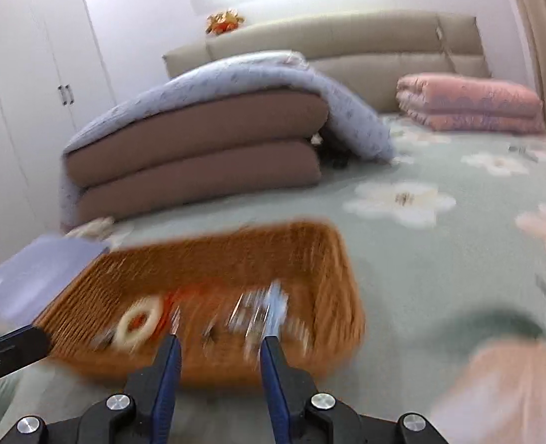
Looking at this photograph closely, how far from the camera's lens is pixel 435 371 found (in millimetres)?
189

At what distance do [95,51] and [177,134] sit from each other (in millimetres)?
1777

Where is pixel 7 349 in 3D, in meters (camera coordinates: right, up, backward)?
(-0.137, -0.062, -0.105)

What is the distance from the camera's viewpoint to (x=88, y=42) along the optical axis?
1.575 m

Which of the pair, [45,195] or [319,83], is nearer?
[319,83]

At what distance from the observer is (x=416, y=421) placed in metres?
0.066

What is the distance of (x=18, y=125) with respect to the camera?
3.441ft

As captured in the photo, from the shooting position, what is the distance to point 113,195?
26.03 inches

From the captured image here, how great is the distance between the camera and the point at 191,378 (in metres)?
0.157

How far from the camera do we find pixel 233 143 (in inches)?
24.80

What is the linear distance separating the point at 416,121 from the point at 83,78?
1.884 m

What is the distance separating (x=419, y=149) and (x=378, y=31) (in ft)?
3.319

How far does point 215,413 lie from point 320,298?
12.9cm

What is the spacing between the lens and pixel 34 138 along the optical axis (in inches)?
45.44

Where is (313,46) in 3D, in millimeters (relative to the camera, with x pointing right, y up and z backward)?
(252, 941, -1446)

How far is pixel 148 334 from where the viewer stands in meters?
0.237

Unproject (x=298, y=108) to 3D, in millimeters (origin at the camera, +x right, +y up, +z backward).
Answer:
(58, 232, -599)

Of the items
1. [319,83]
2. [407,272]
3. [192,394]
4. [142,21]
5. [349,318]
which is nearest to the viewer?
[349,318]

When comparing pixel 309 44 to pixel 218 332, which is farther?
pixel 309 44

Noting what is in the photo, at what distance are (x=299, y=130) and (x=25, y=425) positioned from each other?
2.107 ft

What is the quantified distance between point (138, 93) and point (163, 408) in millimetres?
2161

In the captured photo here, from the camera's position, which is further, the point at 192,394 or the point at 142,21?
the point at 142,21

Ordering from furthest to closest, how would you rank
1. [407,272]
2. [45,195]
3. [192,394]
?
[45,195], [407,272], [192,394]
